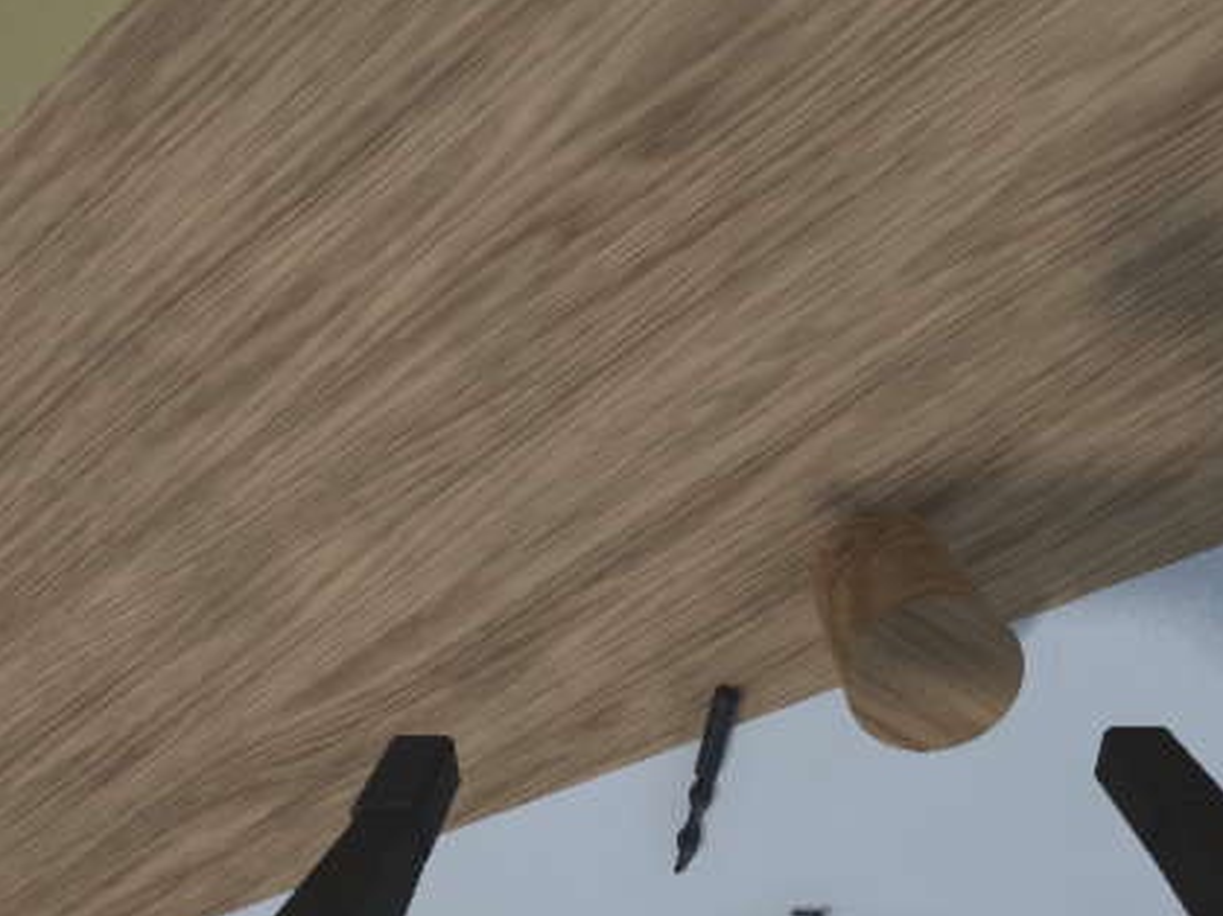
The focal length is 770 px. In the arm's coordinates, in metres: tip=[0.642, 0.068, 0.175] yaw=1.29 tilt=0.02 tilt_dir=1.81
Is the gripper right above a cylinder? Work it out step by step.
Cylinder: pixel (912, 634)
Where the gripper would land: (723, 437)
Gap right in the picture: about 0.051 m
Gap up in the picture: about -0.040 m
Picture right, in the arm's axes = (cos(yaw), sin(yaw)) = (cos(1.29), sin(1.29)) = (0.277, 0.961)
Picture up, in the arm's axes = (-sin(yaw), cos(yaw)) = (-0.961, 0.277)
Move = gap right * picture right + gap up * picture up = 0.051 * (0.277, 0.961) + (-0.040) * (-0.961, 0.277) = (0.053, 0.038) m
Goal = tip + move = (0.642, 0.068) + (0.053, 0.038) = (0.695, 0.106) m
Length of the move = sqrt(0.053^2 + 0.038^2) = 0.065 m
Lined up (within 0.02 m)? 0.065 >= 0.02, so no
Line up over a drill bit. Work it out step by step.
Drill bit: pixel (707, 771)
Where the gripper would land: (723, 437)
Gap right in the picture: about -0.009 m
Gap up in the picture: about -0.143 m
Picture right, in the arm's axes = (cos(yaw), sin(yaw)) = (cos(1.29), sin(1.29)) = (0.277, 0.961)
Picture up, in the arm's axes = (-sin(yaw), cos(yaw)) = (-0.961, 0.277)
Move = gap right * picture right + gap up * picture up = -0.009 * (0.277, 0.961) + (-0.143) * (-0.961, 0.277) = (0.135, -0.048) m
Goal = tip + move = (0.642, 0.068) + (0.135, -0.048) = (0.777, 0.020) m
Length of the move = sqrt(0.135^2 + (-0.048)^2) = 0.143 m
Lined up before the move (within 0.02 m)? 0.143 >= 0.02, so no
